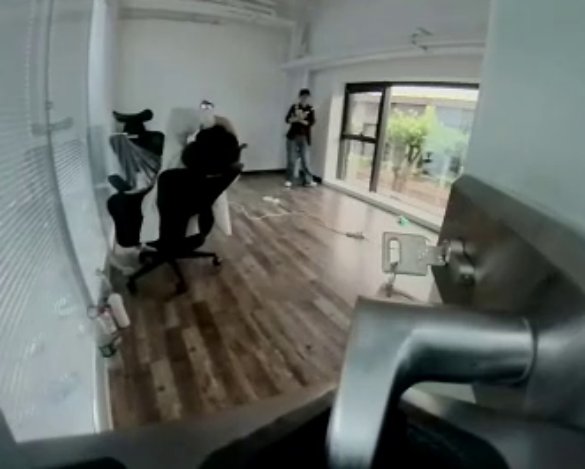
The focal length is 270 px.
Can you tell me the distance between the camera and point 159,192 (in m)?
1.721

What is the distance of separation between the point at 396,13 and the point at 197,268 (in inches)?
149.99

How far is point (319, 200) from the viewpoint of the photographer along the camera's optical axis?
405.2 centimetres

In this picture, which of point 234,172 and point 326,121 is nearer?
point 234,172

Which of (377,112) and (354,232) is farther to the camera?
(377,112)

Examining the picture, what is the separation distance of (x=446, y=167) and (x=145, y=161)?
3486 millimetres

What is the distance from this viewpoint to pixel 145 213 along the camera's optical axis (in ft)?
5.879

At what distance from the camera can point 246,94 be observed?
16.105 feet

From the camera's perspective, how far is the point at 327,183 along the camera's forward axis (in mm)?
5088

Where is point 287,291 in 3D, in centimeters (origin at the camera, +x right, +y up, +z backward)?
(-4.4, -40.0, -187.8)

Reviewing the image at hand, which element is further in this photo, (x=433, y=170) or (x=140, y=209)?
(x=433, y=170)

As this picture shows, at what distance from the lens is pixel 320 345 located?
54.10 inches

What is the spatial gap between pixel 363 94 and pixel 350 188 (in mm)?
1647

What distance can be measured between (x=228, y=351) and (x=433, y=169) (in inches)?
133.56

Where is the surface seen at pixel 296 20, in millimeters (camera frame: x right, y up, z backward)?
(-115, 4076, -4411)

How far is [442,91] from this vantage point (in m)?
2.870

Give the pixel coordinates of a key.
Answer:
(400, 253)

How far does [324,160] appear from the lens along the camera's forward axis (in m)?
5.051
